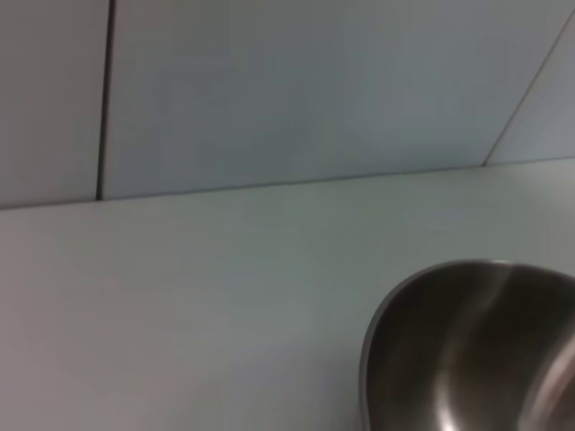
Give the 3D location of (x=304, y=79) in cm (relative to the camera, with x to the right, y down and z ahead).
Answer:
(1.6, -10.0, 39.4)

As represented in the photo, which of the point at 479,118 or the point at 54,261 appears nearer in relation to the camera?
the point at 54,261

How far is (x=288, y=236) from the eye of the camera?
407mm

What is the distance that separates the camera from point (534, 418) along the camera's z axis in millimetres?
299

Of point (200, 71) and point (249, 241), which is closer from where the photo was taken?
point (200, 71)

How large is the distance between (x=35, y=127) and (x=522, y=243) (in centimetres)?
39.7

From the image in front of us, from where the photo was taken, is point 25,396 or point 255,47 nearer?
point 25,396

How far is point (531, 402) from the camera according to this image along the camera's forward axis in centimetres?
30.1

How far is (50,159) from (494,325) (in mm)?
280

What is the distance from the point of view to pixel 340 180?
19.15 inches

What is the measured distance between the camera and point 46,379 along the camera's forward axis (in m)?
0.271

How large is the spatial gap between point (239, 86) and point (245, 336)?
0.548 feet

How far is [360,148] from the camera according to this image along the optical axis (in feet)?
1.553

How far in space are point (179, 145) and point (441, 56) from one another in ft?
0.736

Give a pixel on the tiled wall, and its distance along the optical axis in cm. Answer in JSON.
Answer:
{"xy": [296, 90], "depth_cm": 39.8}

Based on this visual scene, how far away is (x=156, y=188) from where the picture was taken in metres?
0.399

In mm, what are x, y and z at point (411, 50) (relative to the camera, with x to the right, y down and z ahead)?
(101, -129, 425)

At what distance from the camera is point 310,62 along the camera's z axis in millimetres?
387
